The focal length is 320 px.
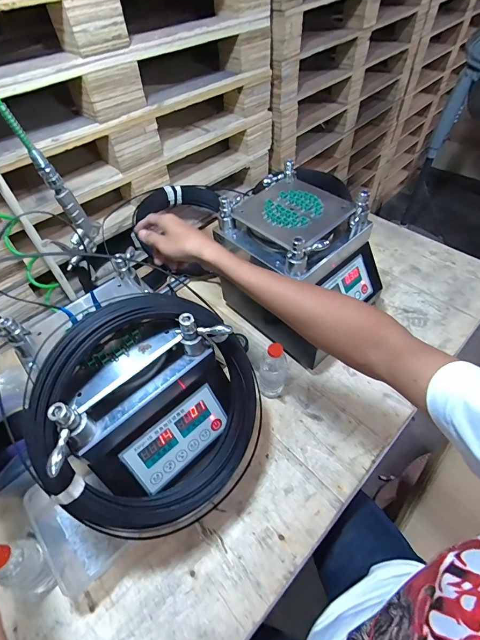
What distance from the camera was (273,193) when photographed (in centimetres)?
63.4

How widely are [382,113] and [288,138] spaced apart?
758 mm

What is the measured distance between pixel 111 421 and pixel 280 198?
476 mm

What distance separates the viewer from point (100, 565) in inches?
19.91

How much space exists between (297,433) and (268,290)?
0.332m

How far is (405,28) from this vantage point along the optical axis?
136.5 cm

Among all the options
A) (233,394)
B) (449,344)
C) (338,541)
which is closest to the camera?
(233,394)

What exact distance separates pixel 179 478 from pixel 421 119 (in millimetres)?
2364

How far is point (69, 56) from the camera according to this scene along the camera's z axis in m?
0.673

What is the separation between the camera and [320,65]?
1295 millimetres

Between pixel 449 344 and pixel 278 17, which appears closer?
pixel 449 344

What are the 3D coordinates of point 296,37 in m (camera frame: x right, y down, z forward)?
(0.170, -0.853, 0.964)

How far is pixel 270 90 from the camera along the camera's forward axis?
3.465 ft

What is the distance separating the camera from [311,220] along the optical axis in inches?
22.50

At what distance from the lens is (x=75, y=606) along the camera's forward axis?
0.485 meters

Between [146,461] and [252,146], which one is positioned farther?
[252,146]

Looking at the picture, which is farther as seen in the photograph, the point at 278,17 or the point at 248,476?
the point at 278,17

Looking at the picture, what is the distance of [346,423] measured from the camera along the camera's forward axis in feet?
2.058

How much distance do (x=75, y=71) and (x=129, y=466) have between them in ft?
2.531

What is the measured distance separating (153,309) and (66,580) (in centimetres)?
44.1

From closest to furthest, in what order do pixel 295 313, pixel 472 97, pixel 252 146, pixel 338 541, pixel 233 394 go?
1. pixel 295 313
2. pixel 233 394
3. pixel 338 541
4. pixel 252 146
5. pixel 472 97

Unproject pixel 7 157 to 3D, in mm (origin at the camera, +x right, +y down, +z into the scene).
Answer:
(-504, -351, 686)

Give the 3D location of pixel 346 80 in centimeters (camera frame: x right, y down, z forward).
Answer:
(42.5, -96.1, 129.1)
